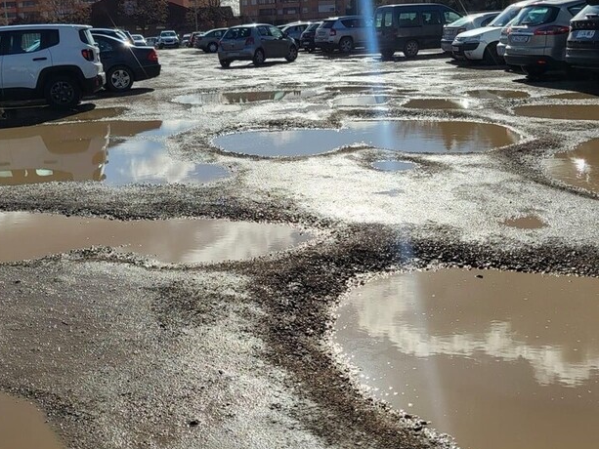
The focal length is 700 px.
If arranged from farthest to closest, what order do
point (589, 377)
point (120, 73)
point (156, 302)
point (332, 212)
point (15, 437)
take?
point (120, 73), point (332, 212), point (156, 302), point (589, 377), point (15, 437)

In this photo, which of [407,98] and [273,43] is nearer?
[407,98]

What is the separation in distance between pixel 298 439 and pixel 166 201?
396cm

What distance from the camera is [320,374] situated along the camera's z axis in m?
3.48

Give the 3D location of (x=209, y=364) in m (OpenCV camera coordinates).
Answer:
(-0.45, 0.70, 3.55)

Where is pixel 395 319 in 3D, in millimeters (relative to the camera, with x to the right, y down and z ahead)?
(542, 538, 4101)

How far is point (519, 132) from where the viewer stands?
32.2 ft

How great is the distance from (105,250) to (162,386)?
213 centimetres

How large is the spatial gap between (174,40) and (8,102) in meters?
47.2

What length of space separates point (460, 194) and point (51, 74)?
32.2 ft

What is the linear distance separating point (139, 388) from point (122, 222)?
9.53ft

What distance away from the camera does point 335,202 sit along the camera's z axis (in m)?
6.36

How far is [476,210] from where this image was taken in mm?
6021

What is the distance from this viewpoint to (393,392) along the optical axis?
3.38m

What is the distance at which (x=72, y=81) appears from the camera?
13635 millimetres

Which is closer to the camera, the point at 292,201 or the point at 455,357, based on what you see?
the point at 455,357

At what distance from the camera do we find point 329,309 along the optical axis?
4.21m

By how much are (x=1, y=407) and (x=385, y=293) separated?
2.30 metres

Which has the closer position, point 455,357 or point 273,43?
point 455,357

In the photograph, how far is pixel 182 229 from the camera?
5750 mm

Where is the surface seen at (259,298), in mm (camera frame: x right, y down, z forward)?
(-246, 445, 4311)

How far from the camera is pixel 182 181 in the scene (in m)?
7.39

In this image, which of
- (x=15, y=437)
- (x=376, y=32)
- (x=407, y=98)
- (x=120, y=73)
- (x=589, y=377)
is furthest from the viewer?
(x=376, y=32)
